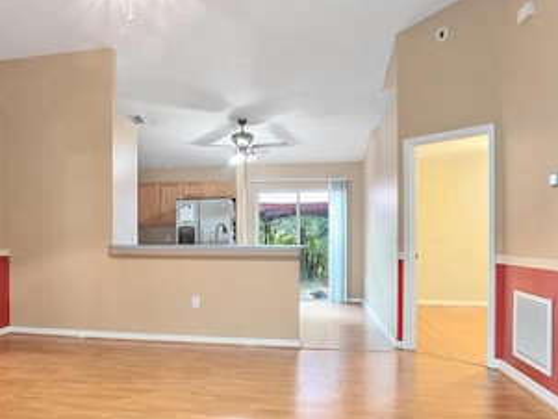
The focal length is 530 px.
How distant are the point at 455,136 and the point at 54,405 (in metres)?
4.04

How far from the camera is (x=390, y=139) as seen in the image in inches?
260

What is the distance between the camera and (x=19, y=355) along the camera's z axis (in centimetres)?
444

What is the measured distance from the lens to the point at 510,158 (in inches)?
182

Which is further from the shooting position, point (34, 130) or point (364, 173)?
point (364, 173)

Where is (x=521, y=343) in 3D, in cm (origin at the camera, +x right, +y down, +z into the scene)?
(179, 104, 439)

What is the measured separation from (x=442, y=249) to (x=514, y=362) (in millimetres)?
4633

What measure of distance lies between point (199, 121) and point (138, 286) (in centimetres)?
302

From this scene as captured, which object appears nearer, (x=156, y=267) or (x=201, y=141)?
(x=156, y=267)

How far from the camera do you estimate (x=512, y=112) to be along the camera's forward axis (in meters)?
4.60

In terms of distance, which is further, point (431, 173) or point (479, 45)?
point (431, 173)

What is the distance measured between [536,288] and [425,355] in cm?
143

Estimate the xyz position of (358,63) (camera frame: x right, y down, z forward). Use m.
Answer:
(0.78, -1.54, 6.01)

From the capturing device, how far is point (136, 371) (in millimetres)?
4092

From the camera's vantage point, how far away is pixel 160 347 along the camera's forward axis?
16.4ft

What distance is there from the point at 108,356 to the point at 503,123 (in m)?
3.90

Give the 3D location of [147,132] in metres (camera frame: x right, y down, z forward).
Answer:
(-2.02, -1.16, 7.82)

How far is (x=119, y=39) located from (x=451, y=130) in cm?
327

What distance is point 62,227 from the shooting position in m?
5.34

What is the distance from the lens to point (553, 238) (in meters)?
3.93

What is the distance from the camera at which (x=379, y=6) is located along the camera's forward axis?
4957 millimetres
